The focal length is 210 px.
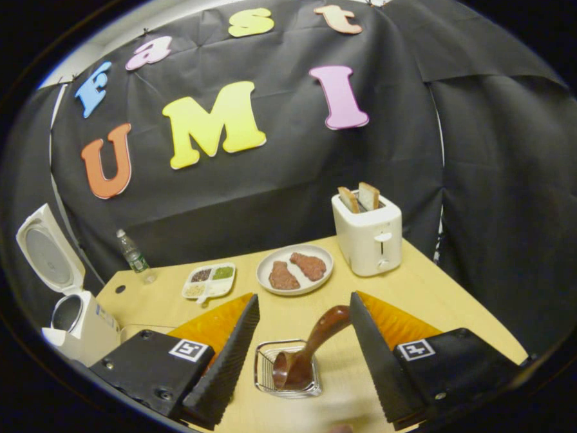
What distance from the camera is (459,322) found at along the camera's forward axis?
0.220 m

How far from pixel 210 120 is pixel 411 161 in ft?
2.522

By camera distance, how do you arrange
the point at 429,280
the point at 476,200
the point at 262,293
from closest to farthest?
the point at 429,280 → the point at 262,293 → the point at 476,200

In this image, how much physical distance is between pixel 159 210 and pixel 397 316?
782 mm

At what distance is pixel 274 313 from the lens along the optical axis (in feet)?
1.275

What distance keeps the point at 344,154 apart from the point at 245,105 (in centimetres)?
39.6

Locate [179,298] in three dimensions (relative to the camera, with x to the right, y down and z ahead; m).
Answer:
(-0.307, 0.257, 0.473)

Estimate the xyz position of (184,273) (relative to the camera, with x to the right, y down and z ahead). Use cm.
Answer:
(-34.8, 21.2, 59.7)

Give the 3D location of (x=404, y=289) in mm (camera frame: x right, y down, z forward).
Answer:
(240, 175, 355)

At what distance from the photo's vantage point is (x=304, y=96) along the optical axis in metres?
0.592

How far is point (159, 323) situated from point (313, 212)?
629mm

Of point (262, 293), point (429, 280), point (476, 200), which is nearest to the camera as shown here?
point (429, 280)

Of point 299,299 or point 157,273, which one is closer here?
point 299,299

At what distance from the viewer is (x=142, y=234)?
65.9 centimetres

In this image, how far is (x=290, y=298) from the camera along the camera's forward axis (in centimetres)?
42.6

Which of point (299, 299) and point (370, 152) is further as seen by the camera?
point (370, 152)

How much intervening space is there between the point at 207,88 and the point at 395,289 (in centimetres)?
89.2

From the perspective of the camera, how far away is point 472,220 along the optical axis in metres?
0.572

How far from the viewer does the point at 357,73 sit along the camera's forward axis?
21.91 inches

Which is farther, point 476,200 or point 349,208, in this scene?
point 476,200

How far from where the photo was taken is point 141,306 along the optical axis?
0.443 metres

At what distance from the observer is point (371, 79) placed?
57.0 centimetres

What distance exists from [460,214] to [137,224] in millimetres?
1310
